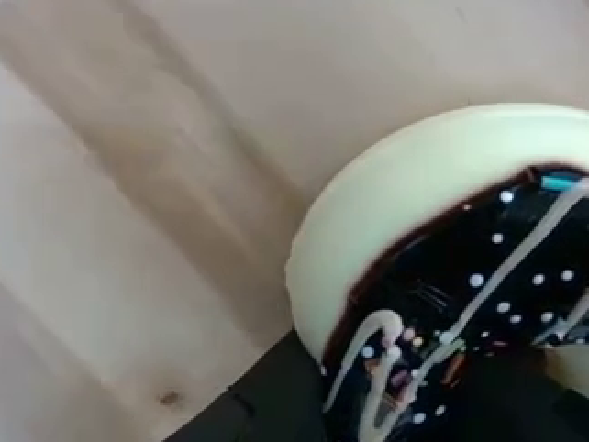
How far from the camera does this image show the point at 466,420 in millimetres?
80

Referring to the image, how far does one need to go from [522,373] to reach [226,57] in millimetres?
66

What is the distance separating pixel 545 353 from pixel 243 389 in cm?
4.1

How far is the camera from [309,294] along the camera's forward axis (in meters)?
0.09

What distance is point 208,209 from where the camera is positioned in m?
0.11

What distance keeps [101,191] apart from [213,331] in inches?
1.30

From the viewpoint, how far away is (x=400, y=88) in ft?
0.32

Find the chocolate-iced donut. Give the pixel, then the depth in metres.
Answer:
[529,299], 0.076 metres

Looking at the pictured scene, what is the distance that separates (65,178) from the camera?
0.11 m

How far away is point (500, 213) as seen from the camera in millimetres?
72

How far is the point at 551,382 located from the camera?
0.07 metres

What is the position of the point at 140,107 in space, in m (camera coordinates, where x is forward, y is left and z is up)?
(0.104, 0.026, 0.019)

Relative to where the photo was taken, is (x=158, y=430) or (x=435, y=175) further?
(x=158, y=430)

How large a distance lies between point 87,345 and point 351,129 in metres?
0.07

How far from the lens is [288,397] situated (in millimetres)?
72

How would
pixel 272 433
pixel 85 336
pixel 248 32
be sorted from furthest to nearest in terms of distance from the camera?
pixel 85 336, pixel 248 32, pixel 272 433

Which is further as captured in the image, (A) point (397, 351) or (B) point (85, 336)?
(B) point (85, 336)

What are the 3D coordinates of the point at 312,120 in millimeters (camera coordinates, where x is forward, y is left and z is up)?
(102, -3, 17)
